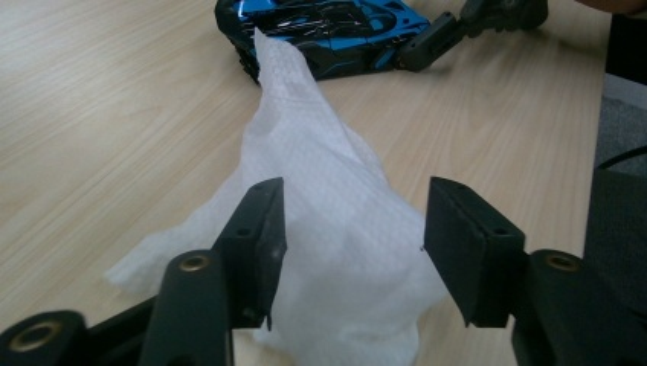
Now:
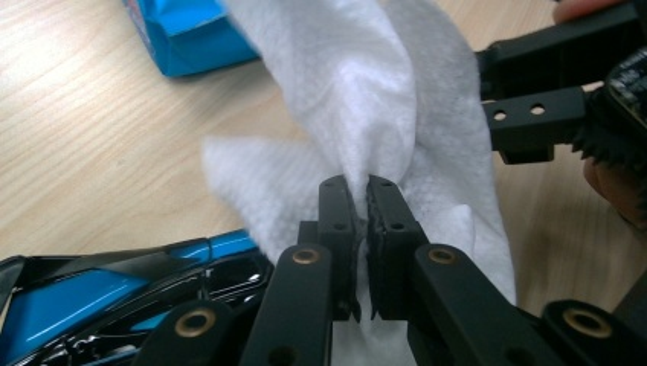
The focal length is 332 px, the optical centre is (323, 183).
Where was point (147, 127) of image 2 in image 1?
out of view
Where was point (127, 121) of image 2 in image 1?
out of view
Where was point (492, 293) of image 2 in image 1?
on the gripper
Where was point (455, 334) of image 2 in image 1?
on the gripper
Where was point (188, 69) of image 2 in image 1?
out of view
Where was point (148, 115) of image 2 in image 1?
out of view
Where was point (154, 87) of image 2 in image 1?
out of view
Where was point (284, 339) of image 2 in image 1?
on the gripper
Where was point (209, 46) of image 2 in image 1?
out of view
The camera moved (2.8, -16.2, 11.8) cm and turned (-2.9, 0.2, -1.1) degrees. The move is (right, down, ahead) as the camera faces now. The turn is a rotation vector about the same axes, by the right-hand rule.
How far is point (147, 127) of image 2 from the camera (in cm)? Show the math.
Same point in image 1: out of view, so can't triangulate
Estimated depth: about 16.0 cm
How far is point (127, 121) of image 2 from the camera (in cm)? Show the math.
Same point in image 1: out of view, so can't triangulate
Estimated depth: about 16.1 cm
